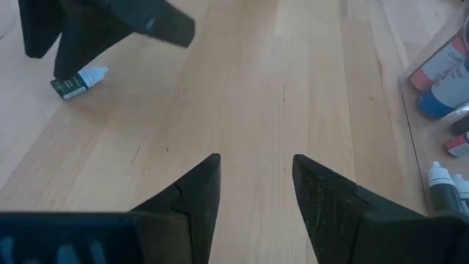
forward distance from the jaw tips along the gripper's axis to the bottle seen at (70, 87) (inches): 4.5
the white cap seen at (438, 174) alignment move from the gripper's centerline (inches): right: 6.7, then down: 2.1
shift to point the fingers at the bottle seen at (70, 87) (inches): left: 6.1, then up: 0.8
forward gap from fingertips along the gripper's axis to the white cap seen at (438, 174) (inches): 3.4
